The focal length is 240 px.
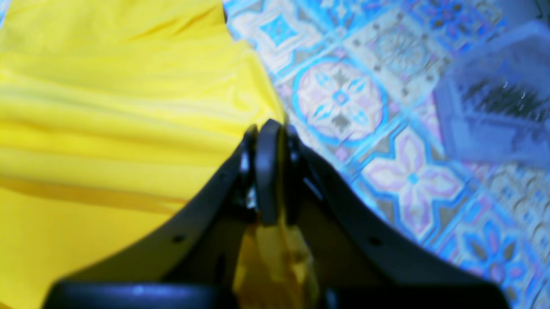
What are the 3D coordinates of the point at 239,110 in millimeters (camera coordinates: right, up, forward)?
(-26, 32, 170)

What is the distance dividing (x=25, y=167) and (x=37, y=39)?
10.2 cm

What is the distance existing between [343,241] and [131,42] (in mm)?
206

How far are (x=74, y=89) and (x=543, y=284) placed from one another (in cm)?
37.1

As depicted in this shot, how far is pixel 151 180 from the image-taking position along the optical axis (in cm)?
14.5

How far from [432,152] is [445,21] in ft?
0.566

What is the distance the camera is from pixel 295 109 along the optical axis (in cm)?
19.6

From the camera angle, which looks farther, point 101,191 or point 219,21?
point 219,21

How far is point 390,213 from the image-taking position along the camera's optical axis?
17.8cm

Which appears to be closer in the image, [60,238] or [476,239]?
[60,238]

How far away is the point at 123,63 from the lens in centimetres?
17.4

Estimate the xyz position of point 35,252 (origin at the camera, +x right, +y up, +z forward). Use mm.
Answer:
(-132, -54, 127)

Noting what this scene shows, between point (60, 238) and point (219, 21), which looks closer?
point (60, 238)

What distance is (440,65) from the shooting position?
0.786 feet

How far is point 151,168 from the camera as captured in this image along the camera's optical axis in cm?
14.8

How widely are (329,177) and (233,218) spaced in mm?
35

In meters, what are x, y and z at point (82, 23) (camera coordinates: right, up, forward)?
(-0.148, 0.101, 0.178)

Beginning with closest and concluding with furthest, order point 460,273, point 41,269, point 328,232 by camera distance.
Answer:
1. point 460,273
2. point 328,232
3. point 41,269

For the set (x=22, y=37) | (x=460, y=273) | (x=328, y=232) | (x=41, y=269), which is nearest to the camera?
(x=460, y=273)

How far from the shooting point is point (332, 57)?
0.222 metres

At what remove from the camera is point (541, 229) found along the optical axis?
0.192m

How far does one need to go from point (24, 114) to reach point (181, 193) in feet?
0.355

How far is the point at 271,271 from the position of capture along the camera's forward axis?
5.37 inches
